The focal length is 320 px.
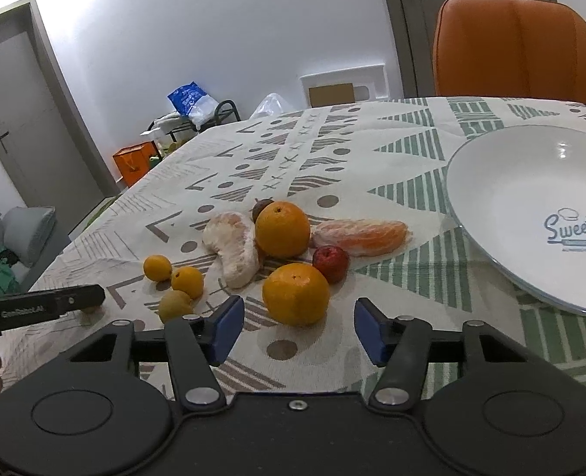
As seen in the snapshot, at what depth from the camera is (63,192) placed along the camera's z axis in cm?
215.4

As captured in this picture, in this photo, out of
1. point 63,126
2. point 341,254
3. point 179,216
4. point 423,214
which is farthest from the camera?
point 63,126

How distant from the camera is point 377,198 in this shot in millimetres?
264

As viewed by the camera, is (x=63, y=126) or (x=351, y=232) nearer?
(x=351, y=232)

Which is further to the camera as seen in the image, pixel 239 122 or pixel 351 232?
pixel 239 122

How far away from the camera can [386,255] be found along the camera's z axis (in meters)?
0.216

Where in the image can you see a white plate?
[505,182]

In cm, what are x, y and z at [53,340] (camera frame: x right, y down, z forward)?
(-22.9, 10.1, 23.6)

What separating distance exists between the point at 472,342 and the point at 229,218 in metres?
0.231

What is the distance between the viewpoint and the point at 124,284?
27.9cm

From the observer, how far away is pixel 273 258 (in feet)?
0.816

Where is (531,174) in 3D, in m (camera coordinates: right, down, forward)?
(0.202, -0.052, 0.215)

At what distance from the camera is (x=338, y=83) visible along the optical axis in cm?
154.5

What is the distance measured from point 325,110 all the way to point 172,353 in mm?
477

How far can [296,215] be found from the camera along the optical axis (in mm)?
233

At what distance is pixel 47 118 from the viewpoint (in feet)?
6.342

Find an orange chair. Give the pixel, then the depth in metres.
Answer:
(522, 51), 0.486 metres

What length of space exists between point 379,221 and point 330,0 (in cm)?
157.0

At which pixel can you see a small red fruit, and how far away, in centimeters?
(330, 263), 20.5 centimeters

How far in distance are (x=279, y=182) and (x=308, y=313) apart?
0.569 feet
